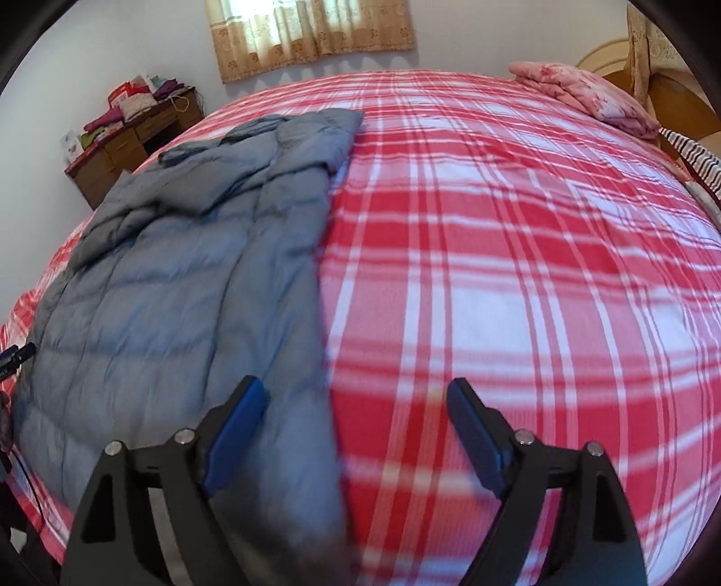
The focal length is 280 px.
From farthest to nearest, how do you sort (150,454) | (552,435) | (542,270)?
(542,270)
(552,435)
(150,454)

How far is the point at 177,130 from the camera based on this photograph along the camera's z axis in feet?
5.122

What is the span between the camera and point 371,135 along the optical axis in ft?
0.965

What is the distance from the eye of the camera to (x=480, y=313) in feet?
0.424

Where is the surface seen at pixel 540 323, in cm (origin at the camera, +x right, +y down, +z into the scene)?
(9.7, 0.7, 11.9)

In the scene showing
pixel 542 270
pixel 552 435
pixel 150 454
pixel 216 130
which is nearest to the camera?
pixel 150 454

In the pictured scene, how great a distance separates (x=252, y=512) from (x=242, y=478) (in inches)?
0.59

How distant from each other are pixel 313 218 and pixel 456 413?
14.8cm

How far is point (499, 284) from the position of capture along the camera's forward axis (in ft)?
0.450

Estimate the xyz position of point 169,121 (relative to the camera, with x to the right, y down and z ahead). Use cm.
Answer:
(-138.1, -143.5, 140.9)

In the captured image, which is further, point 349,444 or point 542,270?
point 542,270

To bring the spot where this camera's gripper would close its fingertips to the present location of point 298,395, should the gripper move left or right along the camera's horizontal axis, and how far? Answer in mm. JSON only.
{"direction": "left", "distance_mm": 23}

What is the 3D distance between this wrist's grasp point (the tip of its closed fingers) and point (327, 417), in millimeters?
26

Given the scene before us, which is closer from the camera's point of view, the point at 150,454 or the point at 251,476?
the point at 150,454

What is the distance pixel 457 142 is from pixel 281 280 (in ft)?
0.851

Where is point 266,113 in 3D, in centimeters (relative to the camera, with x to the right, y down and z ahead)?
(-20.0, -46.2, 51.5)

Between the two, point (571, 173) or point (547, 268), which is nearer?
point (547, 268)

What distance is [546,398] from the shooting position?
0.098 m

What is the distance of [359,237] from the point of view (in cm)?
17.6

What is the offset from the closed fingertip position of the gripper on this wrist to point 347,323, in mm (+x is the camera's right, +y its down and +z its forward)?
(-3, -30, 10)

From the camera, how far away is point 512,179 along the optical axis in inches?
7.86

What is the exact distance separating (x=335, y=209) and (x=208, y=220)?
10.4cm

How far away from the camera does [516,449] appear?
0.209ft

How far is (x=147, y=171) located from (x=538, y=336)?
22.22 inches

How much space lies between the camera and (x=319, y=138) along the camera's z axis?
0.241 metres

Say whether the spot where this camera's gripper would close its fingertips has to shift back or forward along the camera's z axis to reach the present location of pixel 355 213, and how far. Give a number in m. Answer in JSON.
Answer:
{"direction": "forward", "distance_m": 0.063}

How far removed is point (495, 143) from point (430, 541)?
1.202 ft
